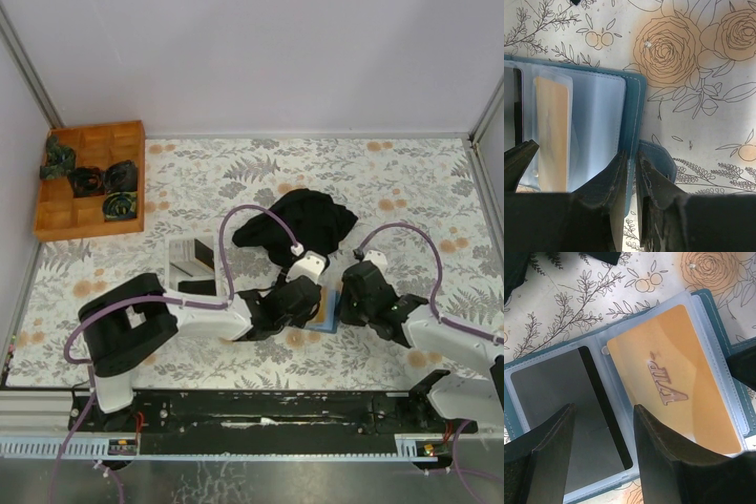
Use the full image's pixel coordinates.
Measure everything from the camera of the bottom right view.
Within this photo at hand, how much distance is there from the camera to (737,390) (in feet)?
0.512

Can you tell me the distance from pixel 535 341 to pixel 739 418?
0.143 meters

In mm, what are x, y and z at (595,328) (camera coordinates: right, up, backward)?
(-24, 33, -158)

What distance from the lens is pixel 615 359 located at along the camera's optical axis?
150 mm

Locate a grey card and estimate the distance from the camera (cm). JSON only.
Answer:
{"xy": [545, 387], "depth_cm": 14.8}

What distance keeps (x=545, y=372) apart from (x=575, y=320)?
0.040m

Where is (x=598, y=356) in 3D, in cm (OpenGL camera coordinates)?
(-2.1, 1.4, -15.4)

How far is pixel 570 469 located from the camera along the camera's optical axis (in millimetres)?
151

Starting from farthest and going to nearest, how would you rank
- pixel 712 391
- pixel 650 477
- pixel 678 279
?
1. pixel 678 279
2. pixel 712 391
3. pixel 650 477

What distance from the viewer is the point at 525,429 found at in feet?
0.485

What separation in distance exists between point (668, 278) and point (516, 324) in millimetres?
107

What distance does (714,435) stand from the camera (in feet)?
0.463

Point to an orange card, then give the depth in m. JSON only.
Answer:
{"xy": [671, 381], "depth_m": 0.142}

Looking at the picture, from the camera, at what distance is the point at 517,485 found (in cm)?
5.3

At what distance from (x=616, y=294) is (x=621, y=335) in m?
0.032

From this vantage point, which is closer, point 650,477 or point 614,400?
point 650,477

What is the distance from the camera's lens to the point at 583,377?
0.151 m

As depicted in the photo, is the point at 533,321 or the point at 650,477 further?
the point at 533,321

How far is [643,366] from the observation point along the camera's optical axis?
145mm
